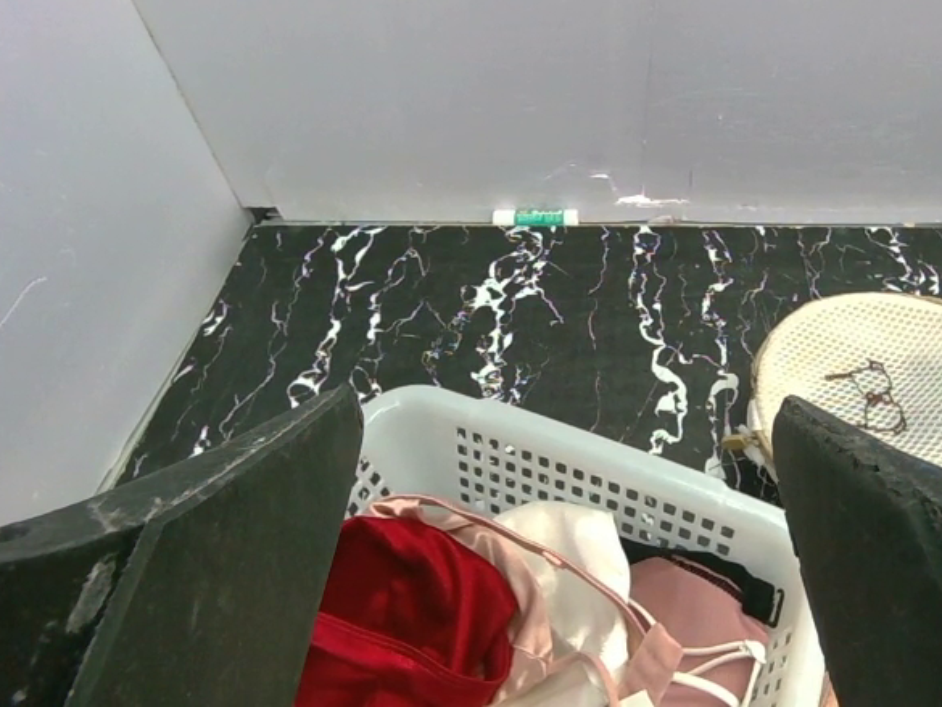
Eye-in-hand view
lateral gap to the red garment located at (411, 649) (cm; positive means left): 7.4
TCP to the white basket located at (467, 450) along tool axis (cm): 12.0
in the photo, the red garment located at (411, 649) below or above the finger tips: below
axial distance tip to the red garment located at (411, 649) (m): 0.011
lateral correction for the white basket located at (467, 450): left
